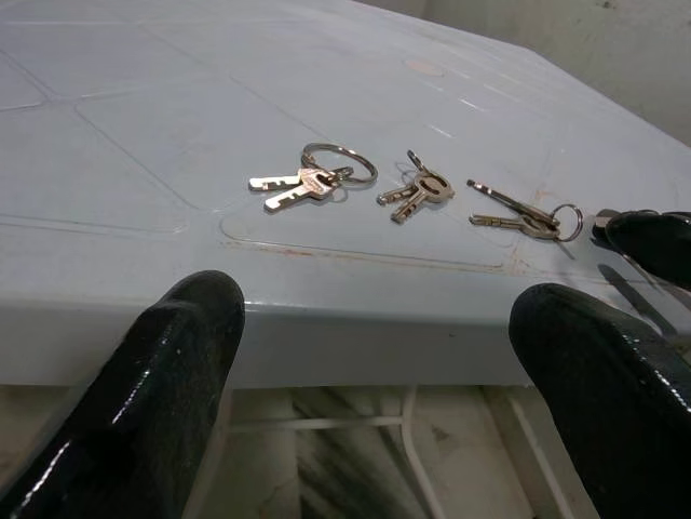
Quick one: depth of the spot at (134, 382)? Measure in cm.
6.0 cm.
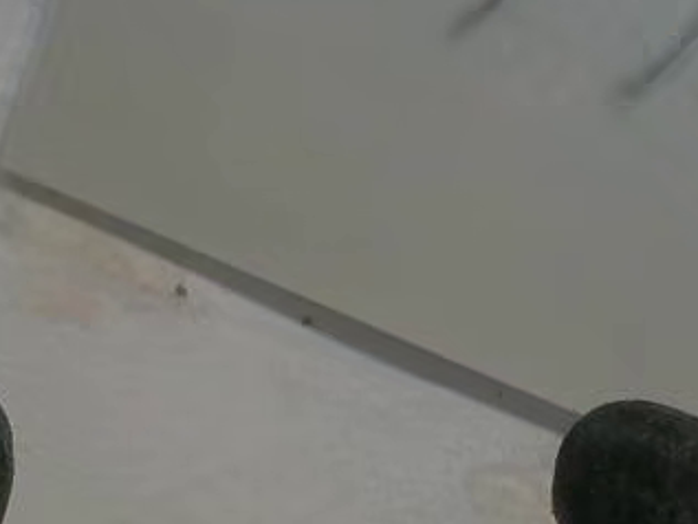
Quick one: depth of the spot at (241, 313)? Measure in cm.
37.0 cm.
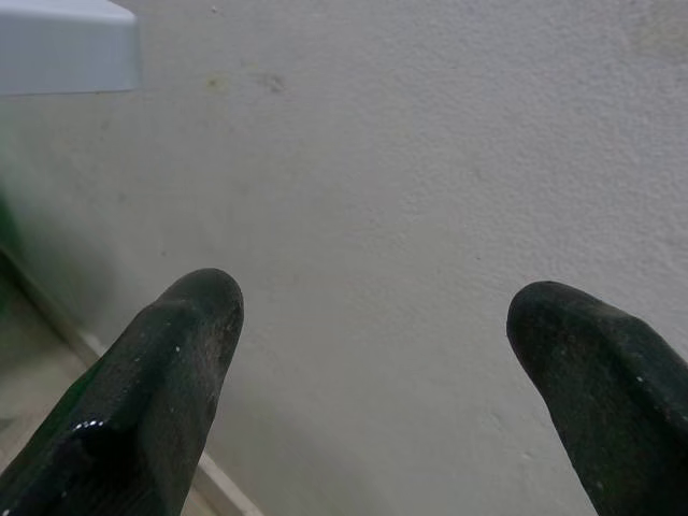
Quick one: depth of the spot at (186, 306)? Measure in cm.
7.8 cm.
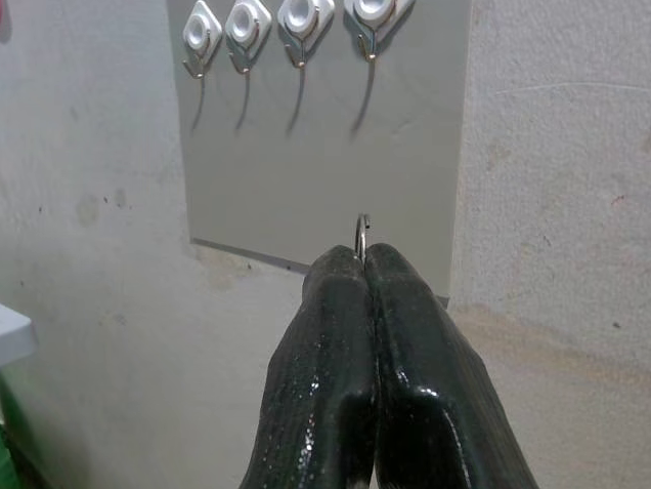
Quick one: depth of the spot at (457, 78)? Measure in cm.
26.2 cm.
